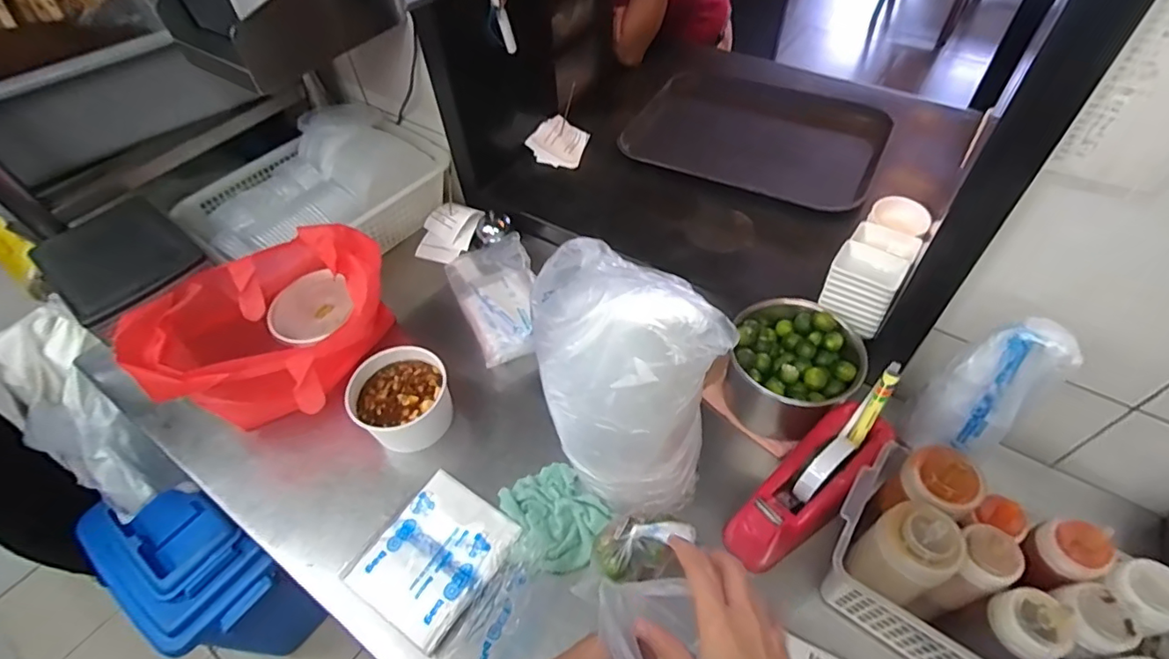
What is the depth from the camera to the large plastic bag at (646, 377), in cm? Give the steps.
Edges: (634, 261), (634, 516)
Physical span parallel to the image plane ≈ 25.8 cm
Apparent span = 516 - 261 = 255 px
Focal length ≈ 540 px
Distance = focal length · physical span / apparent span = 540 · 25.8 / 255 = 54.6 cm
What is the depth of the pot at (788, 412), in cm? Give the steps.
Edges: (726, 369), (867, 369)
Physical span parallel to the image plane ≈ 17.7 cm
Apparent span = 867 - 726 = 141 px
Distance = focal length · physical span / apparent span = 540 · 17.7 / 141 = 67.8 cm
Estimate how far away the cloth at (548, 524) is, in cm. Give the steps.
Edges: (499, 508), (609, 508)
Physical span parallel to the image plane ≈ 12.8 cm
Apparent span = 609 - 499 = 110 px
Distance = focal length · physical span / apparent span = 540 · 12.8 / 110 = 62.8 cm
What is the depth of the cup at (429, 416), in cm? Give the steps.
Edges: (344, 399), (452, 399)
Physical span parallel to the image plane ≈ 14.1 cm
Apparent span = 452 - 344 = 108 px
Distance = focal length · physical span / apparent span = 540 · 14.1 / 108 = 70.5 cm
